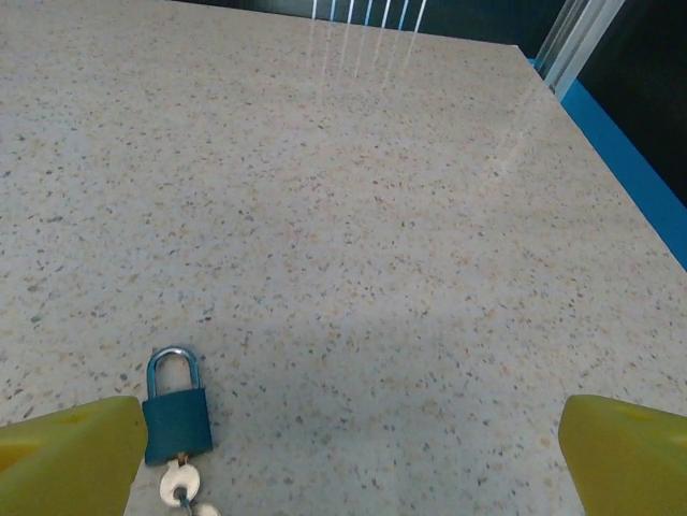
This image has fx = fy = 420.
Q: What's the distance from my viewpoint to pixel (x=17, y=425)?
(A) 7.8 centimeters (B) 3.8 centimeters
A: A
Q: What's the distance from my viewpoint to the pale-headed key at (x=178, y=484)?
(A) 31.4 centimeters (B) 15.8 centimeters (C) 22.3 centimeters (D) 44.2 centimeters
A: B
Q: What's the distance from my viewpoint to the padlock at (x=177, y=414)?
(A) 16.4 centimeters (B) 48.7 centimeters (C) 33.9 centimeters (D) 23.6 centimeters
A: A
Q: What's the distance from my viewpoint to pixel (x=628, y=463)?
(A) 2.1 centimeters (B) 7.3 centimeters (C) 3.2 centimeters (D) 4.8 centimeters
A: B
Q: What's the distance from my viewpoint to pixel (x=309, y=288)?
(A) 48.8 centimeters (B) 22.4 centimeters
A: B
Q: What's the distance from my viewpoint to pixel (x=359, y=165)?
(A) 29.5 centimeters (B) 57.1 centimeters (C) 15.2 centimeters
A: A
